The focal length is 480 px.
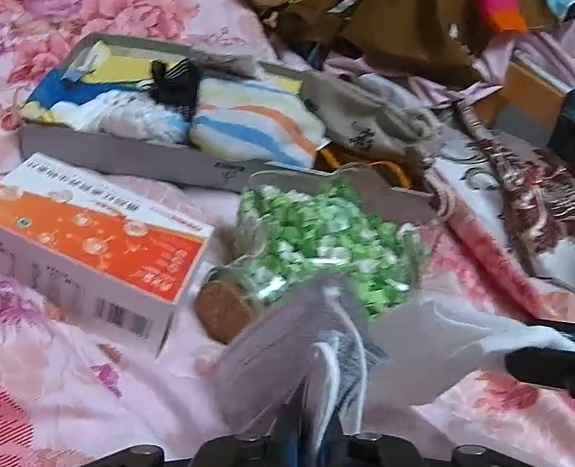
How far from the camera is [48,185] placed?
0.249 metres

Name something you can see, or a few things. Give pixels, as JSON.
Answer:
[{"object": "glossy clear jar", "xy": [328, 252]}]

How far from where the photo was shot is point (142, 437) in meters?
0.169

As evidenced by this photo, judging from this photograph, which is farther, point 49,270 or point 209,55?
point 209,55

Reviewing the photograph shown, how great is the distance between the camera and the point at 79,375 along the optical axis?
6.87 inches

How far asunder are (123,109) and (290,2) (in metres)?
0.468

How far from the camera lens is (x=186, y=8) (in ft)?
2.024

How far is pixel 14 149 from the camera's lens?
33.0cm

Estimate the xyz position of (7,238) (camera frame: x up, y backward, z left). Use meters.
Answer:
(0.002, -0.210, 0.139)

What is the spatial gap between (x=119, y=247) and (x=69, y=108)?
0.200 meters

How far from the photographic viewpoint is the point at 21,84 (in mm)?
413

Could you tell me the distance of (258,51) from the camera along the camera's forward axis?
649mm

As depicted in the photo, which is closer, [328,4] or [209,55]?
[209,55]

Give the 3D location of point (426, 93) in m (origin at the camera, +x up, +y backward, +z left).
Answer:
(0.192, -0.605, -0.183)

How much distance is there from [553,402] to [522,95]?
48.6 cm

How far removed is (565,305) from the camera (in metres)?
0.361

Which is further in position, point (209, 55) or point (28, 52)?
point (28, 52)

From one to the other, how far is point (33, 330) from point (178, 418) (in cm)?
7.9
